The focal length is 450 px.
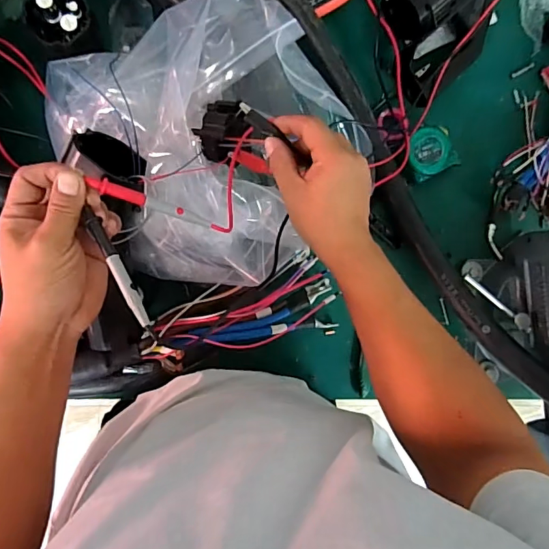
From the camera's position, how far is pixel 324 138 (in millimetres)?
367

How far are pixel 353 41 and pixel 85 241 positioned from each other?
0.463 m

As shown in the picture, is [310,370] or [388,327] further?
[310,370]

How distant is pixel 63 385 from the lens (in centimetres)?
34.7

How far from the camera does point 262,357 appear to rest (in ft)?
1.887

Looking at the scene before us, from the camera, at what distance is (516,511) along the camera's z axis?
10.93 inches

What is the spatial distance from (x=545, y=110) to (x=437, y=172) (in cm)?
19.4

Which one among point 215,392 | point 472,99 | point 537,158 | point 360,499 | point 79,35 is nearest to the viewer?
point 360,499

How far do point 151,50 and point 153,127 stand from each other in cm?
7.4

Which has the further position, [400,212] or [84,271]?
[400,212]

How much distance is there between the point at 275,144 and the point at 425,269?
0.289 metres

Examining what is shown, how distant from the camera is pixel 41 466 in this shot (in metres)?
0.335

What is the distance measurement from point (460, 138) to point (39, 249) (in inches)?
21.77

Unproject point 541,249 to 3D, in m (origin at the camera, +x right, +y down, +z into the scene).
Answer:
(0.307, -0.028, 0.522)

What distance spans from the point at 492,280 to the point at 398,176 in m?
0.181

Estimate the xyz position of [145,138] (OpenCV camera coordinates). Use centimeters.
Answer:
(-13.7, -14.5, 48.2)

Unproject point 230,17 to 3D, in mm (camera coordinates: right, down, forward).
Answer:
(-44, -259, 455)

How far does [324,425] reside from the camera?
14.37 inches

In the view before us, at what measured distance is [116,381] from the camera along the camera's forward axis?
0.525 metres

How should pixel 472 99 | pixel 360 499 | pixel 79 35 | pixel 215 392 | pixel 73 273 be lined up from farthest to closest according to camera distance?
pixel 472 99, pixel 79 35, pixel 215 392, pixel 73 273, pixel 360 499

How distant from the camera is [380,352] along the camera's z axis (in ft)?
1.254

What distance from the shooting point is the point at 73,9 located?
0.506 m
